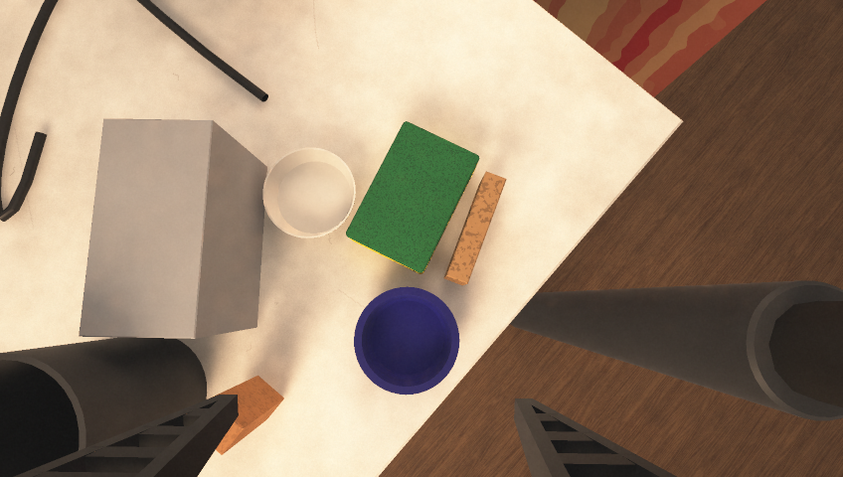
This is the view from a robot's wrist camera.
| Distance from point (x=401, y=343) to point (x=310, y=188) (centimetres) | 12.6 cm |
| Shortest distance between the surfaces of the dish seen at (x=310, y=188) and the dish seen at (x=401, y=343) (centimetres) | 5.3 cm |
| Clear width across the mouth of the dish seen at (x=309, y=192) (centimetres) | 6.1 cm |
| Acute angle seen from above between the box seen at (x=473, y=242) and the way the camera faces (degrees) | 21° |
